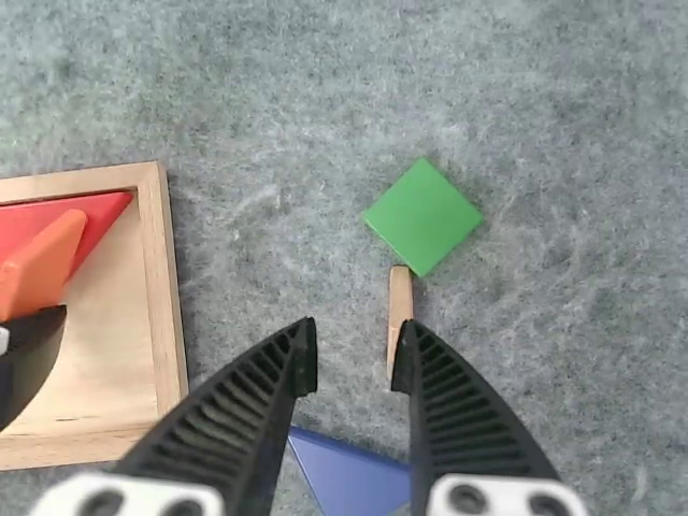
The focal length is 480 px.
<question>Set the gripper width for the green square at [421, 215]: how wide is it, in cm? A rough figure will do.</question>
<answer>It measures about 4 cm.</answer>
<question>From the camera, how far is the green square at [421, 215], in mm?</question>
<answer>I'd estimate 198 mm.</answer>
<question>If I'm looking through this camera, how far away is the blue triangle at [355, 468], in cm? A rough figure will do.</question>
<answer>That's 20 cm.</answer>
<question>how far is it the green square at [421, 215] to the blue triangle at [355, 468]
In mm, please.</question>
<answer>Close to 105 mm.</answer>
